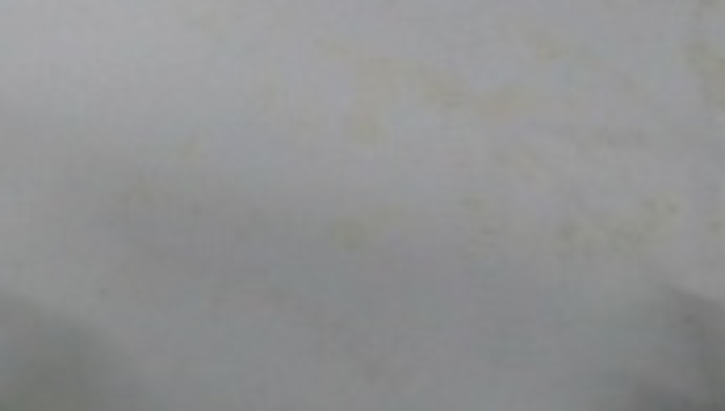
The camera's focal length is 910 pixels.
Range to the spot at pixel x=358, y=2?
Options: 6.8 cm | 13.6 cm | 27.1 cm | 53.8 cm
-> 13.6 cm
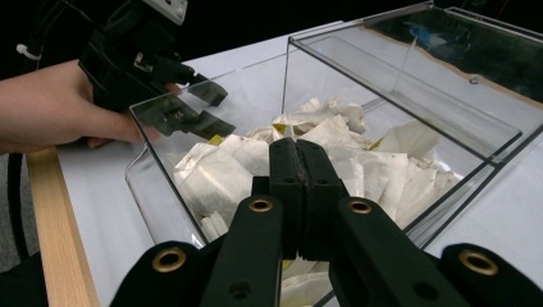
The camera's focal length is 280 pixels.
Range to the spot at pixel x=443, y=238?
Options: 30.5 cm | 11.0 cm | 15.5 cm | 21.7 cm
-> 21.7 cm
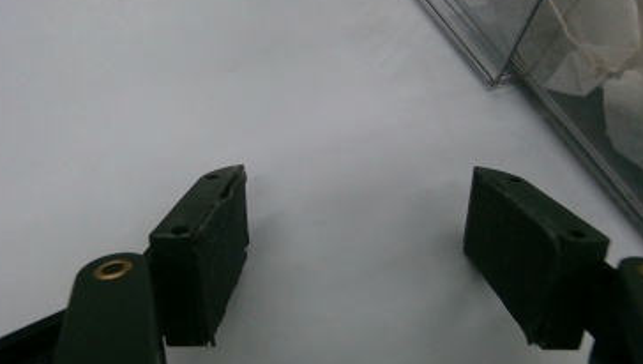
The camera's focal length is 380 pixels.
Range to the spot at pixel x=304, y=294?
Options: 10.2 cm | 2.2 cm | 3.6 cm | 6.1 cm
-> 10.2 cm
